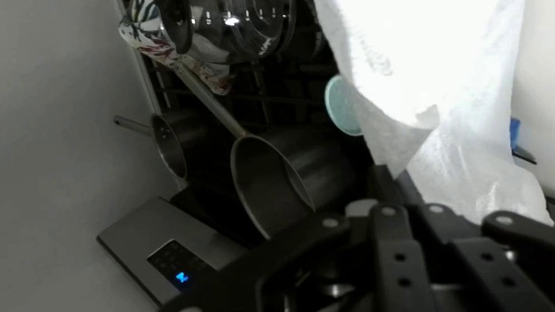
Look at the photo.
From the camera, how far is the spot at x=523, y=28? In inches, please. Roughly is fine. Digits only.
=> 14
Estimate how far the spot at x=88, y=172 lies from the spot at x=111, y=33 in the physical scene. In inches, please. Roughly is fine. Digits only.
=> 14
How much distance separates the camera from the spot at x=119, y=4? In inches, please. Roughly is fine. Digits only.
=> 42
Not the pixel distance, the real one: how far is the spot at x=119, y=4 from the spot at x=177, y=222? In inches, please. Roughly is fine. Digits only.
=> 22
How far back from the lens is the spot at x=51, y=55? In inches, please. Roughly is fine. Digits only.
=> 39
